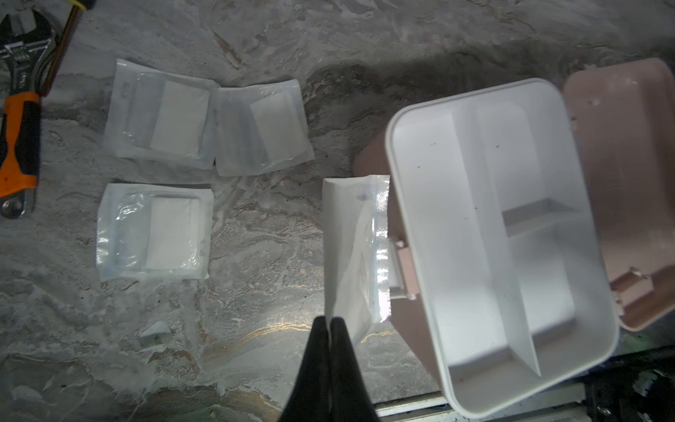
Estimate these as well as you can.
Estimate the camera's range to pixel (x=155, y=263). (Unit: millimetres)
=> Looks like 256 millimetres.
Estimate the camera's range to pixel (x=186, y=314). (Unit: millimetres)
=> Looks like 266 millimetres.
Estimate the camera's range to pixel (x=153, y=248). (Unit: millimetres)
=> Looks like 255 millimetres.
Estimate the camera's range to pixel (x=132, y=105). (Unit: millimetres)
=> Looks like 256 millimetres.
Estimate the camera's range to pixel (x=533, y=213). (Unit: millimetres)
=> Looks like 214 millimetres.
Estimate the camera's range to pixel (x=258, y=232). (Unit: millimetres)
=> Looks like 280 millimetres.
Tell me the distance from the viewpoint to pixel (x=590, y=314). (Unit: millimetres)
=> Looks like 205 millimetres.
Pixel (x=258, y=232) and pixel (x=153, y=248): distance, in millimetres?
=> I get 109 millimetres.
